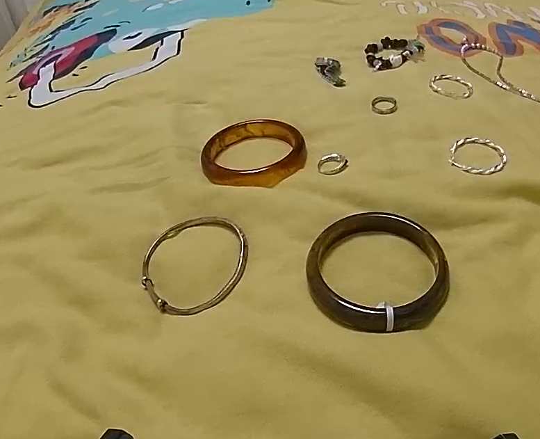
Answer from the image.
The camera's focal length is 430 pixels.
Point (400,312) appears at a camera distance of 19 cm.
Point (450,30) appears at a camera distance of 46 cm.
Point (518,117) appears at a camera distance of 31 cm.
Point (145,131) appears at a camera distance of 37 cm.
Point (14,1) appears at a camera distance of 162 cm.
